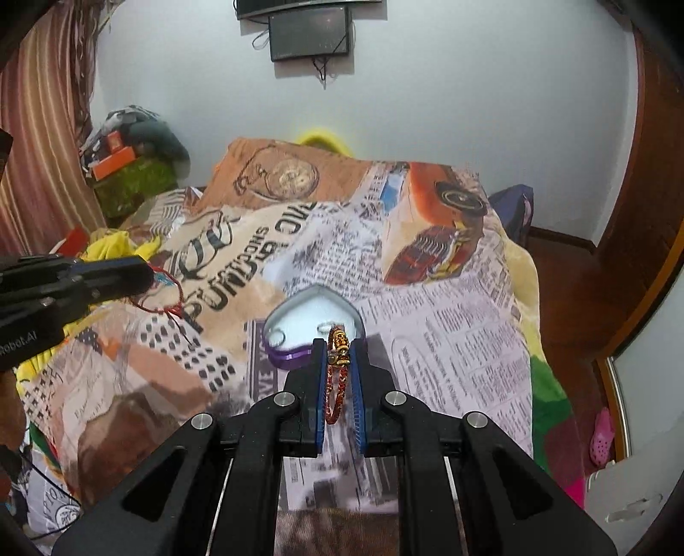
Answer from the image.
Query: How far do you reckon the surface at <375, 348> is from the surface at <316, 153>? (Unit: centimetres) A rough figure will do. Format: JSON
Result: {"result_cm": 70}
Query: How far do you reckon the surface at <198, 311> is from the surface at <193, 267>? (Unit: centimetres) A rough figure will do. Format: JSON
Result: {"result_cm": 14}
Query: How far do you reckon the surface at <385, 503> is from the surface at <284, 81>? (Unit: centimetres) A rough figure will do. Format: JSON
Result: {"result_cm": 158}
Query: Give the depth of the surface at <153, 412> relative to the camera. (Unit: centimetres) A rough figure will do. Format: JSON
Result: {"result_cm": 17}
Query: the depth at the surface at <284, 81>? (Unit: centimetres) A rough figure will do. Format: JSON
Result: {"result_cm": 108}
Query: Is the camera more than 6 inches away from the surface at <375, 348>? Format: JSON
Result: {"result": true}
